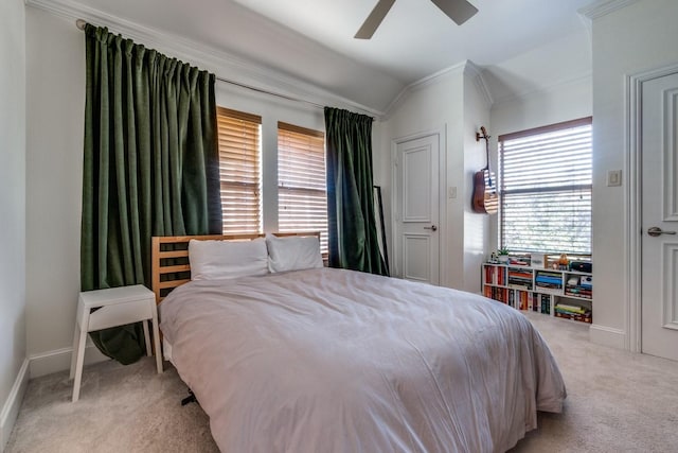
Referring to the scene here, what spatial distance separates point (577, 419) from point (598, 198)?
181 cm

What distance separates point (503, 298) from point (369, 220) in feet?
5.90

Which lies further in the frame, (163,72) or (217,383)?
(163,72)

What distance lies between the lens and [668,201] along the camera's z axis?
2145 mm

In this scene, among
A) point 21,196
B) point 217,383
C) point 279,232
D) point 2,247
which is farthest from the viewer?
point 279,232

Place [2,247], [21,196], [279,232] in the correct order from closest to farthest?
[2,247] < [21,196] < [279,232]

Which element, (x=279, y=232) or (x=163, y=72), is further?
(x=279, y=232)

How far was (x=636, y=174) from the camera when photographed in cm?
226

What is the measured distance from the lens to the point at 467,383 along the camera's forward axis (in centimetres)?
104

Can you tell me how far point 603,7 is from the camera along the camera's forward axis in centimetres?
236

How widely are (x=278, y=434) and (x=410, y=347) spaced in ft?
1.57

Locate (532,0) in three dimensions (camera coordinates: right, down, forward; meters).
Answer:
(1.53, -1.78, 2.33)

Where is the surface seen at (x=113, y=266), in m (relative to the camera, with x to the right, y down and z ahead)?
(-1.57, 0.28, 2.06)

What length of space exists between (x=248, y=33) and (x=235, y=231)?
68.6 inches

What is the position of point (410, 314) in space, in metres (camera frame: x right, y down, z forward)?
(0.32, 0.39, 1.32)

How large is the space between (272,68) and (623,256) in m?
3.48

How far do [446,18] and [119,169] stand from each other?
285 centimetres

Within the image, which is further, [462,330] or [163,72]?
[163,72]

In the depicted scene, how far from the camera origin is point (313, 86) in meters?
3.31

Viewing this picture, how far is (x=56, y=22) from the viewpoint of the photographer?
198 cm

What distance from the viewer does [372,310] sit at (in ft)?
4.60

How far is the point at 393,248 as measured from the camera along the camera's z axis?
13.4ft

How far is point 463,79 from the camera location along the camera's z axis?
3291 mm
